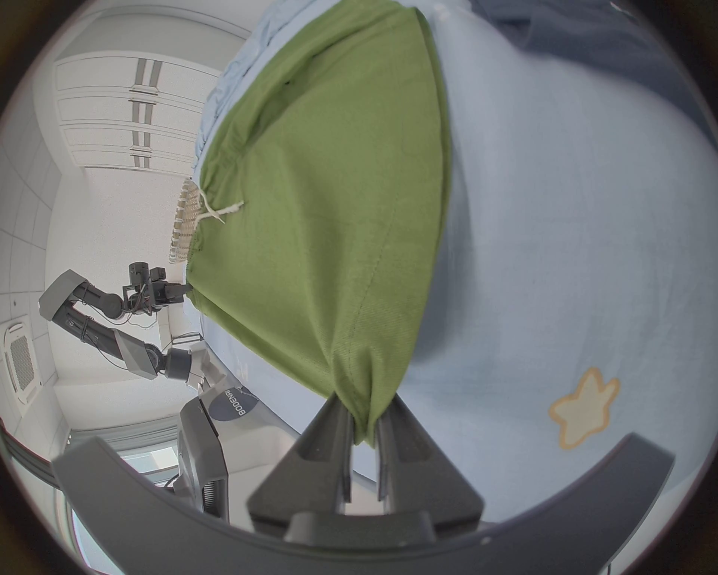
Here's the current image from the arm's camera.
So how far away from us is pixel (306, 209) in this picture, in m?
It's roughly 0.124m from the lens.
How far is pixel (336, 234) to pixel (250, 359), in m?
I'd say 0.205m.
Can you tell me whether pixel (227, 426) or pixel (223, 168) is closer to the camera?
Closer: pixel (227, 426)
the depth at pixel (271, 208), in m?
About 0.163m from the camera.
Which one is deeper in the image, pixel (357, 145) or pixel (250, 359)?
Pixel (250, 359) lies farther out.
